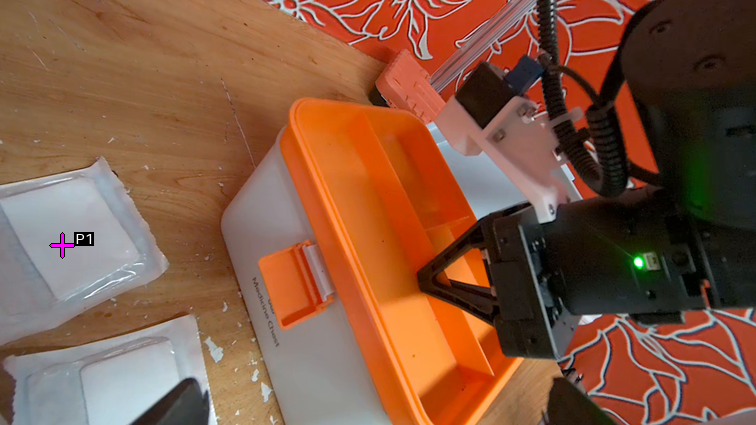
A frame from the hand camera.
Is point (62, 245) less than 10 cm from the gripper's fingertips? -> No
